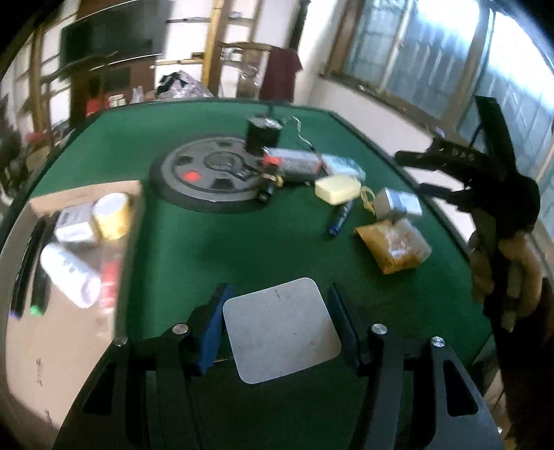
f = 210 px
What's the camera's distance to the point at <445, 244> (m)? roughly 0.298 m
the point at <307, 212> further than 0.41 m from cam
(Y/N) N
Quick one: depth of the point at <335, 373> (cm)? roughly 14.4 cm
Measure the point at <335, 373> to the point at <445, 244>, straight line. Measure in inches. roughly 12.5 in
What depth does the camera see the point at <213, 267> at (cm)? roughly 19.0 cm
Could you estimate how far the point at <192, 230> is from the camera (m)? roughly 0.213 m
